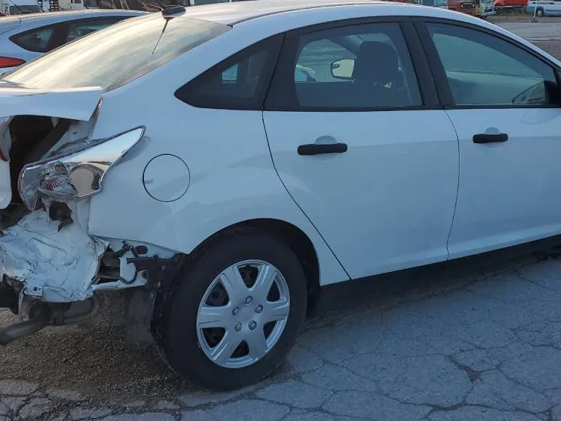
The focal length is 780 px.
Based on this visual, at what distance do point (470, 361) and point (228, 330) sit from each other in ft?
4.06

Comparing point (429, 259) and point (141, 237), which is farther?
point (429, 259)

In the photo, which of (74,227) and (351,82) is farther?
(351,82)

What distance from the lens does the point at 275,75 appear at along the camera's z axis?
3532mm

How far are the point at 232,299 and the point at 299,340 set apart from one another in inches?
32.3

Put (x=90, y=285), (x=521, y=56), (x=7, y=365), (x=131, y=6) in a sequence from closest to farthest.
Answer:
(x=90, y=285) < (x=7, y=365) < (x=521, y=56) < (x=131, y=6)

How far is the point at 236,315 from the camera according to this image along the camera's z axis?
338 cm

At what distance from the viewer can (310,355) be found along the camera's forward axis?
3.89 metres

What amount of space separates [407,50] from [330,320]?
150 cm

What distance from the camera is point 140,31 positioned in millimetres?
4049

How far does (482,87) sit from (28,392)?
2.80 meters

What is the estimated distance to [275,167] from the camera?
11.1 feet

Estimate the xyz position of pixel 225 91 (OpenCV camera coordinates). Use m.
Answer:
(-0.24, -0.52, 3.39)

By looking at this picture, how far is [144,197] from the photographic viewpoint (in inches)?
121

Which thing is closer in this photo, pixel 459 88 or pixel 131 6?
pixel 459 88

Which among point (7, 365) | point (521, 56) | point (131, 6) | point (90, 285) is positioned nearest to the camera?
point (90, 285)

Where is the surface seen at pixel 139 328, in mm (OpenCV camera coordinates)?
(-586, 488, 3258)

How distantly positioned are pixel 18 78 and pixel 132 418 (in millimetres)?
1936

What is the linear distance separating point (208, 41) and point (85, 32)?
6.48 m

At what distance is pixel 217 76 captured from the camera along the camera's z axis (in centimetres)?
338

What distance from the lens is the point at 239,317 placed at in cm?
339

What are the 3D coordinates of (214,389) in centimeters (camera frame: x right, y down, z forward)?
(-29, 78, 345)

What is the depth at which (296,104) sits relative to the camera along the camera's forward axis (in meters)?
3.55
